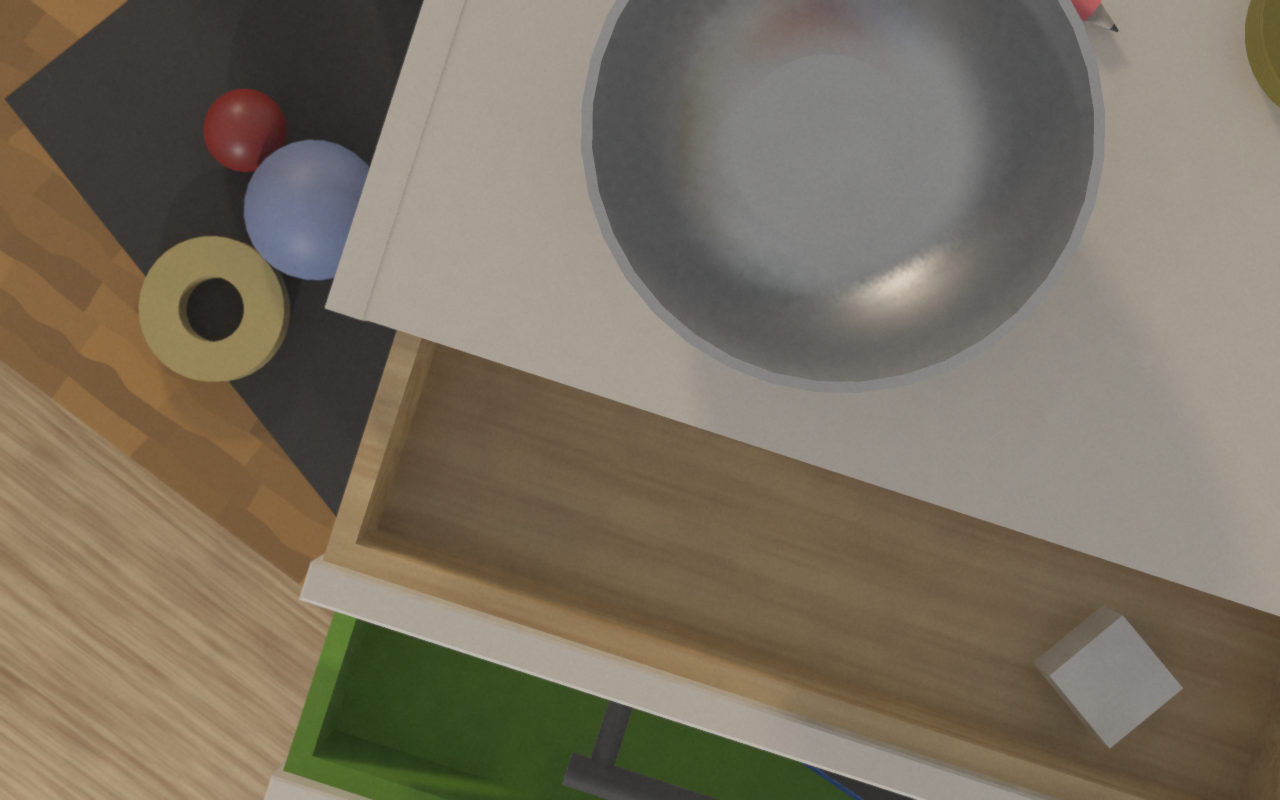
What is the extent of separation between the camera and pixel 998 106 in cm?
64.1

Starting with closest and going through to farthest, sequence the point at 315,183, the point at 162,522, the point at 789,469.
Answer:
the point at 789,469 → the point at 315,183 → the point at 162,522

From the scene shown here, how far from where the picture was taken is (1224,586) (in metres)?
0.659

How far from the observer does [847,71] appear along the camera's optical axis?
0.653 m

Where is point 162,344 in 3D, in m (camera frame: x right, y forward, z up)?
(-0.232, 1.078, 0.027)

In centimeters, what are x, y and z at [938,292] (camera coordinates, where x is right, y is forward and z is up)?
(8.6, 63.8, 3.1)

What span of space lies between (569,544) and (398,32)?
43.2 centimetres

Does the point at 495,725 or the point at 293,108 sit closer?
the point at 495,725

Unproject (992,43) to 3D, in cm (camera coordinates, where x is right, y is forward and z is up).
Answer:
(10.1, 63.5, 10.2)

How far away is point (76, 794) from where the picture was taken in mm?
1766

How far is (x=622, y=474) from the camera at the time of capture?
741 mm

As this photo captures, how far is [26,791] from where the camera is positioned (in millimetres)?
1766

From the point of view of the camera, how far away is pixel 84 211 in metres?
1.096

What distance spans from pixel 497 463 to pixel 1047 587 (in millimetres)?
188

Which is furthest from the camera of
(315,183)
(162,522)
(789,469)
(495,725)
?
(162,522)

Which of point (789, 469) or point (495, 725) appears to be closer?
point (789, 469)

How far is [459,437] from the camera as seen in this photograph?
741 mm

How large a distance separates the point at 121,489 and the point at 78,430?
2.28 inches

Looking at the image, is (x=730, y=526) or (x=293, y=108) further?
(x=293, y=108)

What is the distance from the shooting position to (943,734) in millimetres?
686

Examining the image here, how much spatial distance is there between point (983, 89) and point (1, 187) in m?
0.614

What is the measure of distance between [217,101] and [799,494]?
44.9 cm

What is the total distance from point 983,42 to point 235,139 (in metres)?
0.511
